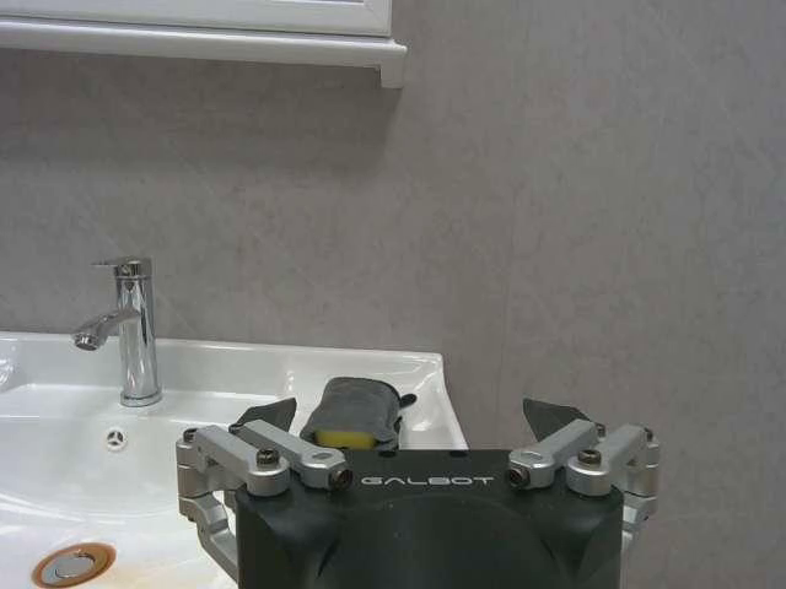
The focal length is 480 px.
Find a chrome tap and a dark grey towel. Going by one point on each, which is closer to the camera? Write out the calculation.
Chrome tap: at (132, 318), depth ≈ 59.5 cm
Dark grey towel: at (364, 405), depth ≈ 53.6 cm
Compare the depths: 53.6 < 59.5
Closer: dark grey towel
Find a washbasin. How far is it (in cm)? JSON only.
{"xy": [89, 460], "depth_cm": 57.6}
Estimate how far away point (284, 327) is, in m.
0.692
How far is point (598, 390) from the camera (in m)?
0.705
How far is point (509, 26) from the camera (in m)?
0.634
